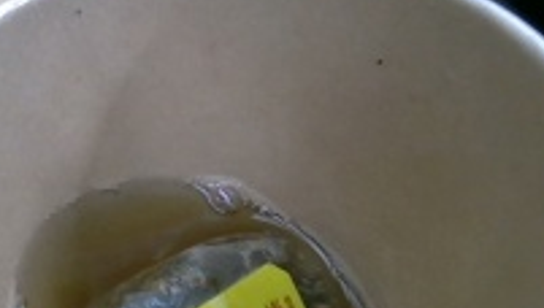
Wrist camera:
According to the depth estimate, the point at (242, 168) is 6.1 inches from the camera.
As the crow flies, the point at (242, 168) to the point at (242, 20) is 1.8 inches.
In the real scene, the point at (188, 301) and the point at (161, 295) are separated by 0.2 inches, point to point.
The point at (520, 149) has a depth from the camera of 3.8 inches.
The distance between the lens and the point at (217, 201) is 6.0 inches.
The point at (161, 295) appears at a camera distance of 4.7 inches.
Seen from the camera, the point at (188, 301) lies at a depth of 4.7 inches.
